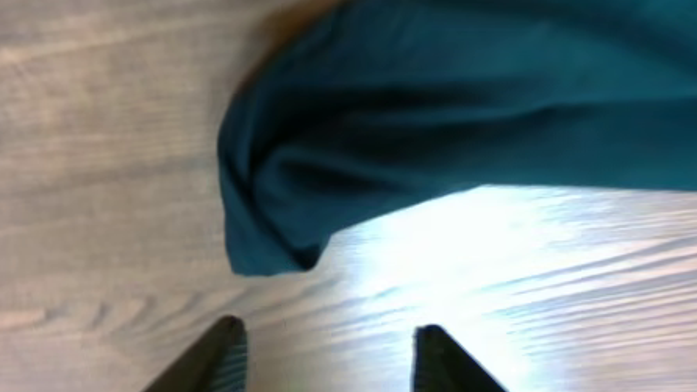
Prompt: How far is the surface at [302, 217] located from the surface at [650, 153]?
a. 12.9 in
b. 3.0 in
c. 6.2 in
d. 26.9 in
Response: c

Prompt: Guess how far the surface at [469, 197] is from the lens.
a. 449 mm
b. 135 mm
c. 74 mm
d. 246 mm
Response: d

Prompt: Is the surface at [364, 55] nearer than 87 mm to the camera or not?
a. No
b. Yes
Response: a

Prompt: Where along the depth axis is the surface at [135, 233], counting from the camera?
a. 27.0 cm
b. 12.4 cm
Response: a

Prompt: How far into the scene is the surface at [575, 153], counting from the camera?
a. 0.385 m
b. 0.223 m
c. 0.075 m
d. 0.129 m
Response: b

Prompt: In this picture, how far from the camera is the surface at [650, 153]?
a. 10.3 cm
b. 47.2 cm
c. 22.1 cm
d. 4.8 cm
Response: c

